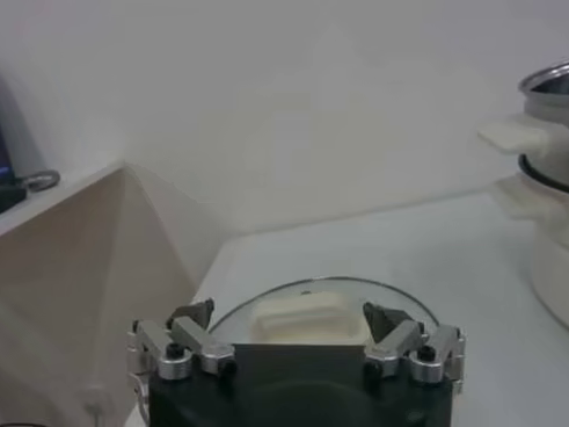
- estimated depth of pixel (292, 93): 66.9 centimeters
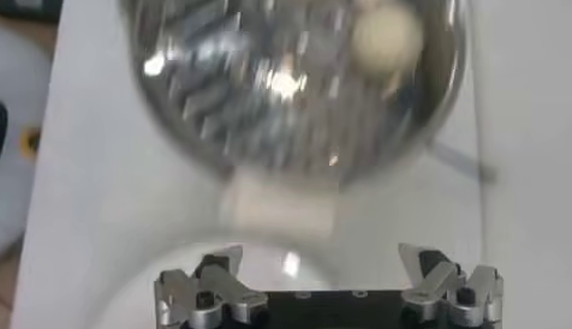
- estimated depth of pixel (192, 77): 36.2 centimeters
